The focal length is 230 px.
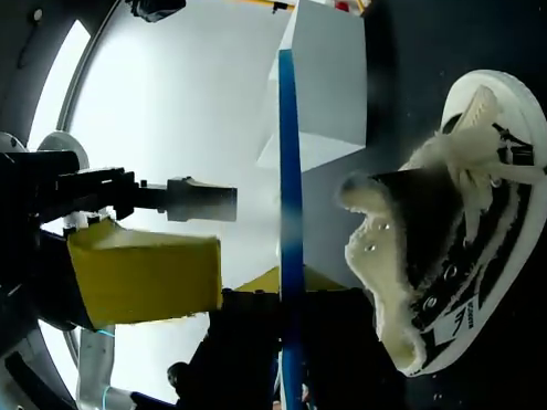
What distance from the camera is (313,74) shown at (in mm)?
316

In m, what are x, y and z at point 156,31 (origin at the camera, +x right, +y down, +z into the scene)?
(-1.005, -1.368, 1.329)

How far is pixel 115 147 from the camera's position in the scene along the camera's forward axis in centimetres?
142.8

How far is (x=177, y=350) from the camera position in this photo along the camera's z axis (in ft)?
4.926

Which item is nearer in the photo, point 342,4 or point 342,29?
point 342,29

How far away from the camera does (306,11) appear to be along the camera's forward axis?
310mm

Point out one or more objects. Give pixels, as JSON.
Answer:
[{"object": "insole", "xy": [290, 233]}]

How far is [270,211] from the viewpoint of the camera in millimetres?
1636

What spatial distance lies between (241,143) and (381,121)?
1.337m

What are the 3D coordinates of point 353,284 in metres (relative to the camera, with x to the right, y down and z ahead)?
(0.120, 0.125, 0.332)

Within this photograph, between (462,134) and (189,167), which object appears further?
(189,167)

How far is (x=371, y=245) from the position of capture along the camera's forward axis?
0.150 meters

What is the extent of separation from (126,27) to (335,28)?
2.158m

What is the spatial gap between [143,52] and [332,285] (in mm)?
2065

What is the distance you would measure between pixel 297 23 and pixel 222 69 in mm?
1356

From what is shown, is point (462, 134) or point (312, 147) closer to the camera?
point (462, 134)

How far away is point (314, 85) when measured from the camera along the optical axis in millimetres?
317

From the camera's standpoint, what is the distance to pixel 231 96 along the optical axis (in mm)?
1474
